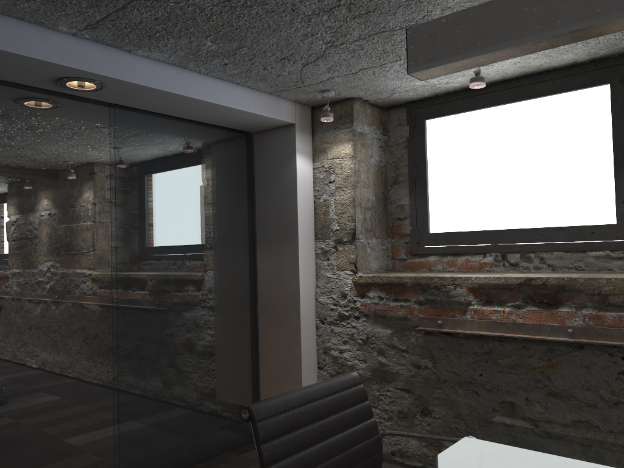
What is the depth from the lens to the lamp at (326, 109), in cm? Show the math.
Edges: (328, 89), (326, 122)
Physical size across the view ≈ 19.2 cm
Size in the image = sqrt((328 - 326)^2 + (122 - 89)^2) = 33 px
Focal length ≈ 540 px
Distance from the camera = focal length * physical size / size in the image = 540 * 19.2 / 33 = 314.2 cm
